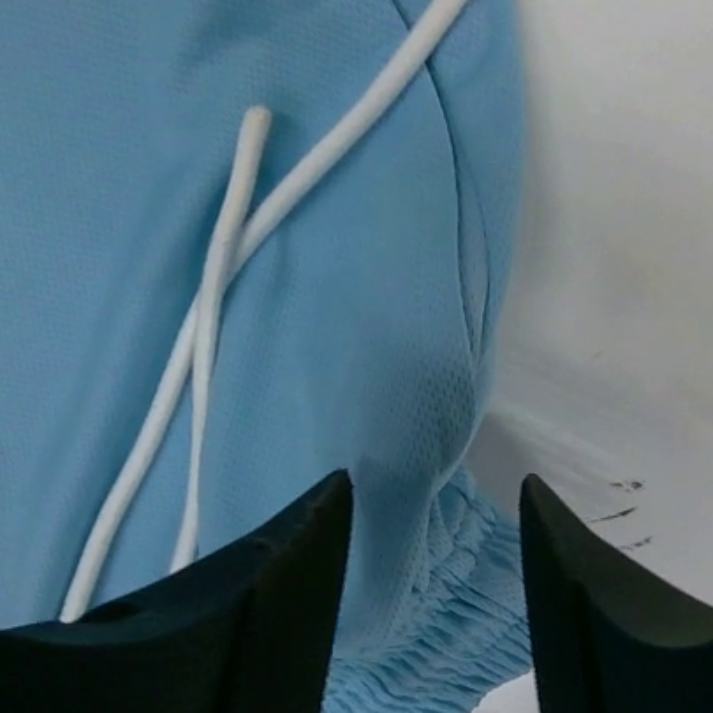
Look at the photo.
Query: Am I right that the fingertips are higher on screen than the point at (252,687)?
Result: yes
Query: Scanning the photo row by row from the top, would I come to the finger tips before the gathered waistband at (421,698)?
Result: yes
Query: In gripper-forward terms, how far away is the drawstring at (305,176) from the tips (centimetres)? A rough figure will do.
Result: approx. 7 centimetres
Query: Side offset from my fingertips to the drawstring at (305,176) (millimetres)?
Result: left 33 millimetres
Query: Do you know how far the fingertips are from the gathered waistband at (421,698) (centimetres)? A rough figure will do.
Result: approx. 8 centimetres
